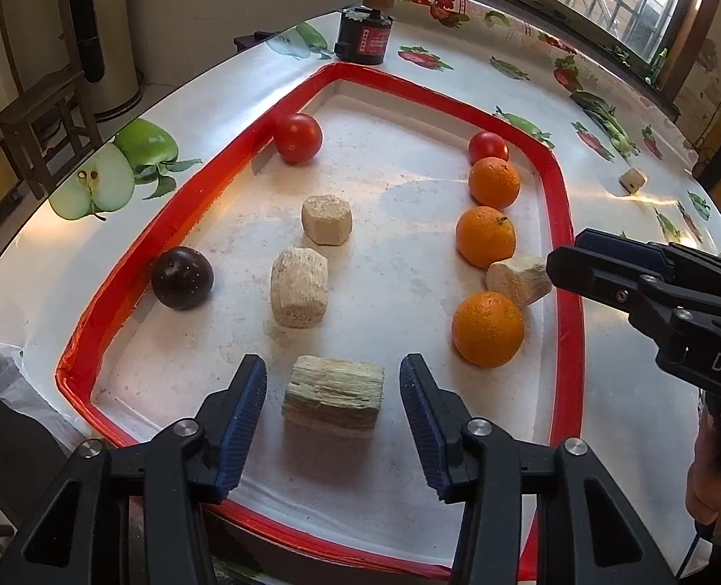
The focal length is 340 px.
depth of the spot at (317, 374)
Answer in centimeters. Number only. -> 11.5
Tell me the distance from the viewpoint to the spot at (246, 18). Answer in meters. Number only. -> 1.120
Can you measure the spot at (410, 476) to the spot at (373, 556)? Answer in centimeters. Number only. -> 4.2
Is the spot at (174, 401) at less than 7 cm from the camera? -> No
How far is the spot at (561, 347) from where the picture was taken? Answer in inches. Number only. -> 6.2
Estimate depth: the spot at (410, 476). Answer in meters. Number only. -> 0.125
